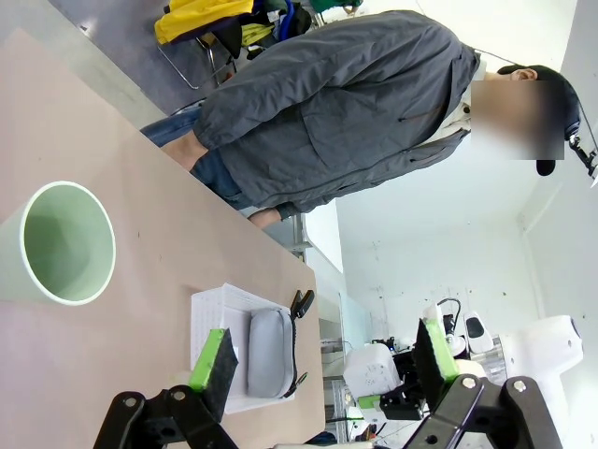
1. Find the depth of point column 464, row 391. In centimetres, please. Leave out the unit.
8.3
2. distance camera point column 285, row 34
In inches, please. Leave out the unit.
90.4
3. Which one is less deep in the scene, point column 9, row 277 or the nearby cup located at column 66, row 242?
point column 9, row 277
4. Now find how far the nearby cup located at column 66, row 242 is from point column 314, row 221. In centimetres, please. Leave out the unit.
127.8
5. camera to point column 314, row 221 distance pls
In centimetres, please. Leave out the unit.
149.8
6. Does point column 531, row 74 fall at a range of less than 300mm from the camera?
no
